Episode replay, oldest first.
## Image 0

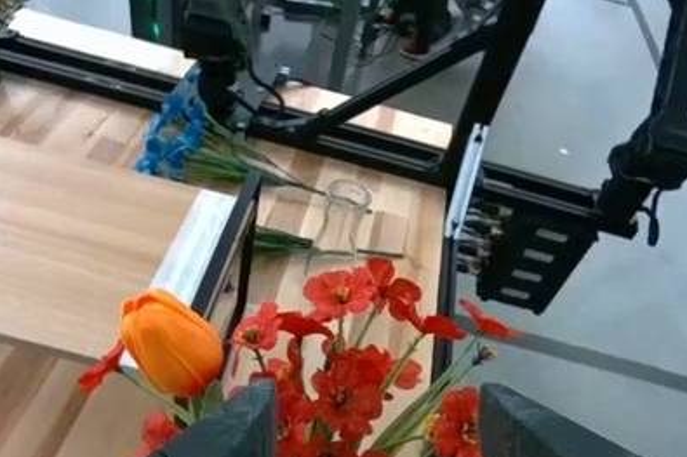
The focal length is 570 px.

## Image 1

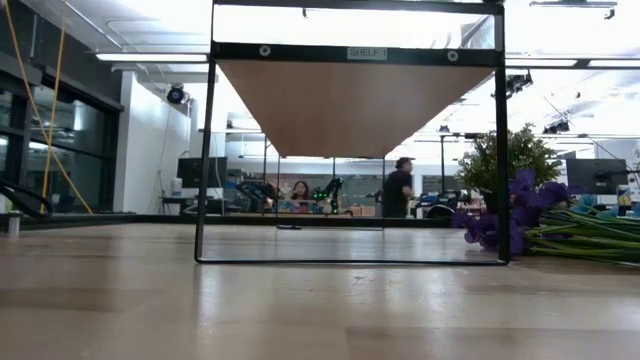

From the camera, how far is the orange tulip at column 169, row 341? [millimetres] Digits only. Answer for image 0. 209
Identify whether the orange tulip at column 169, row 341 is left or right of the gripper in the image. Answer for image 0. left
